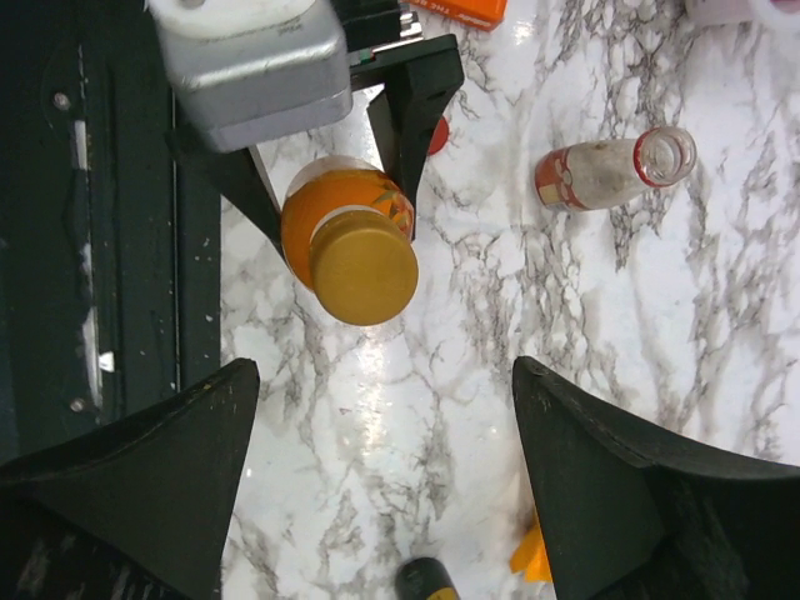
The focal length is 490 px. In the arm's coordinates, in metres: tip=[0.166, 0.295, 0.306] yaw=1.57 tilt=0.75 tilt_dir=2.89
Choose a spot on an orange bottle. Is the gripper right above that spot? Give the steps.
Orange bottle: pixel (345, 218)
Going straight down, the gripper lands at: (319, 277)
Error right in the picture ~ -0.005 m (as if seen from straight overhead; perspective puts the point's pixel right of the landing spot)
Error up in the picture ~ 0.046 m
Picture right, in the arm's axes = (cos(yaw), sin(yaw)) = (cos(1.57), sin(1.57)) = (0.001, 1.000)
Picture up, in the arm's axes = (-sin(yaw), cos(yaw)) = (-1.000, 0.001)
Move = error right * picture right + error up * picture up = -0.005 * (0.001, 1.000) + 0.046 * (-1.000, 0.001) = (-0.046, -0.005) m
Target = tip + move = (0.166, 0.295) + (-0.046, -0.005) = (0.120, 0.290) m
Distance to move = sqrt((-0.046)**2 + (-0.005)**2) = 0.046 m
Lined up (within 0.02 m)? 0.046 >= 0.02, so no
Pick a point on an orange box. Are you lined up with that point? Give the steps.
Orange box: pixel (490, 18)
Going straight down, the gripper lands at: (319, 277)
Error right in the picture ~ 0.145 m
Error up in the picture ~ 0.214 m
Picture right, in the arm's axes = (cos(yaw), sin(yaw)) = (cos(1.57), sin(1.57)) = (0.001, 1.000)
Picture up, in the arm's axes = (-sin(yaw), cos(yaw)) = (-1.000, 0.001)
Move = error right * picture right + error up * picture up = 0.145 * (0.001, 1.000) + 0.214 * (-1.000, 0.001) = (-0.214, 0.145) m
Target = tip + move = (0.166, 0.295) + (-0.214, 0.145) = (-0.048, 0.440) m
Distance to move = sqrt((-0.214)**2 + 0.145**2) = 0.258 m
Lined up (within 0.02 m)? 0.258 >= 0.02, so no
